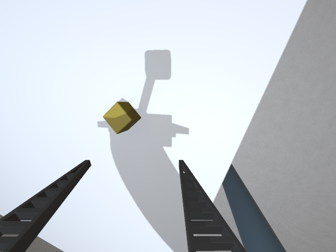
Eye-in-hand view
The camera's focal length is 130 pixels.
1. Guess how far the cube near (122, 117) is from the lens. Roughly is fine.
229 mm.
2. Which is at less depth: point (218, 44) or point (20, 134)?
Point (218, 44).
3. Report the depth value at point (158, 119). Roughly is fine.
260 mm.
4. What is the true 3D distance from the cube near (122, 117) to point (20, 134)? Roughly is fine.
354 mm.
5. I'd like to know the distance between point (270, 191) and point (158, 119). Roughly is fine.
1359 mm.
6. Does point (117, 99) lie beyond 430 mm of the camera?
Nope.
